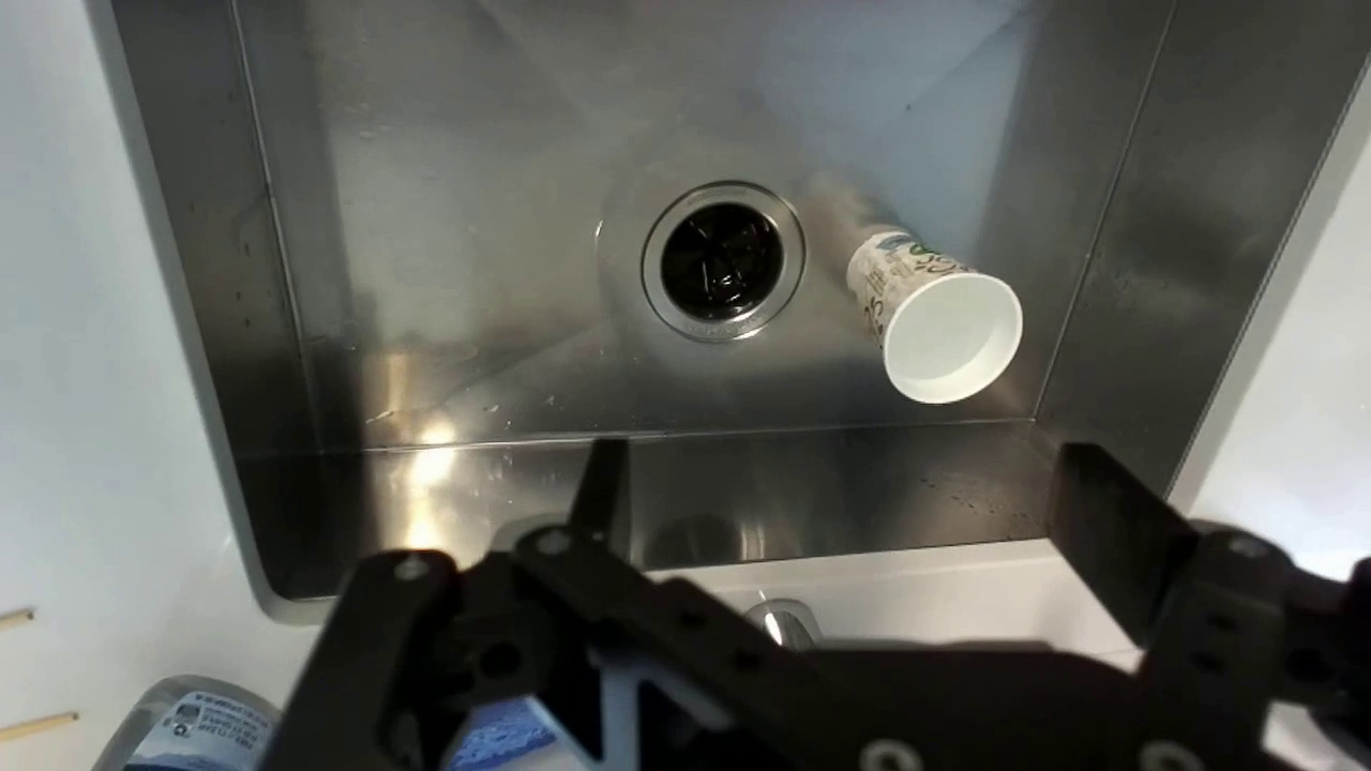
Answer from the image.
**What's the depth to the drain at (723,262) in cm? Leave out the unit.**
56.4

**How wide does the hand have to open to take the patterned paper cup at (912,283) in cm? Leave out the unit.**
8.2

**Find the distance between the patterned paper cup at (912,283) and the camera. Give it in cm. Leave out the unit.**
46.6

